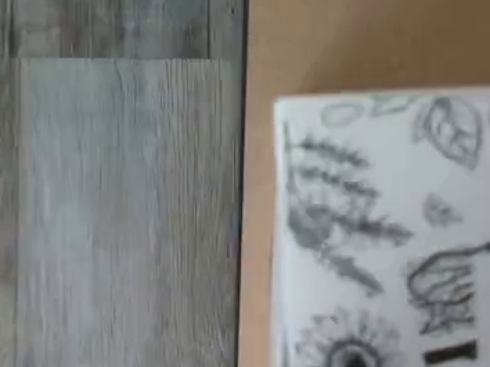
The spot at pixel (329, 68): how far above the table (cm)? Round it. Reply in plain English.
Relative to the table, the height of the spot at pixel (329, 68) is 0 centimetres.

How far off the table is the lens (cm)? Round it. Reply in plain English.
The camera is 29 centimetres above the table.

